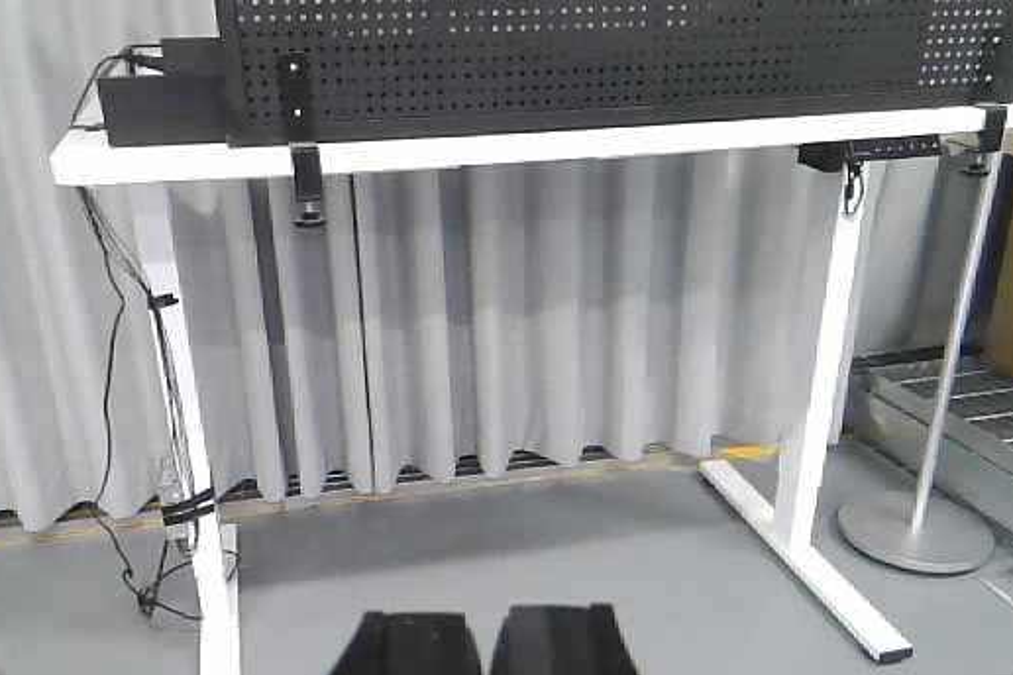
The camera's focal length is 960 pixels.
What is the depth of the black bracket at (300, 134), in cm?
98.2
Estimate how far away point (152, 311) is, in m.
1.31
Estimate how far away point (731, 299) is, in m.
2.06
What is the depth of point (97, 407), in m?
1.82
